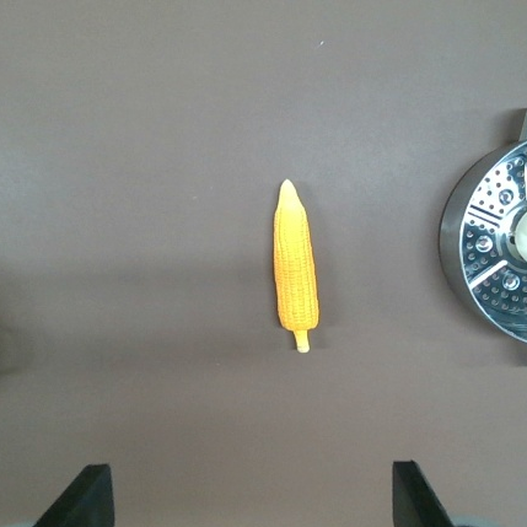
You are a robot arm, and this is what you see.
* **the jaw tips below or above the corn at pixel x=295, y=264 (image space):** below
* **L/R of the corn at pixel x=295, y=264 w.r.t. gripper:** right
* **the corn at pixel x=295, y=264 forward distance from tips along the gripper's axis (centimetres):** 40.0
